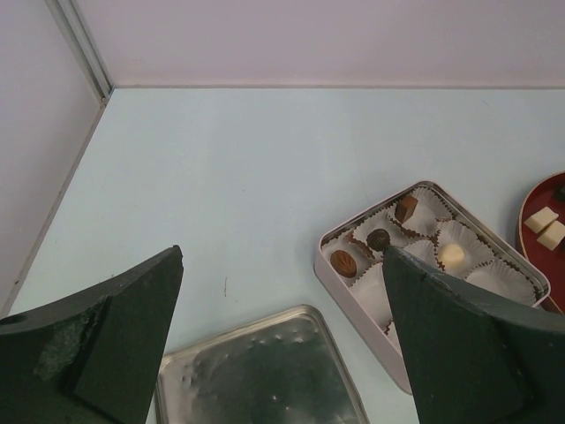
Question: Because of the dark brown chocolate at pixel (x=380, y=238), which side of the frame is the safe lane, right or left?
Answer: Left.

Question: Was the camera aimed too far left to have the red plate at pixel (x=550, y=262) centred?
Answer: Yes.

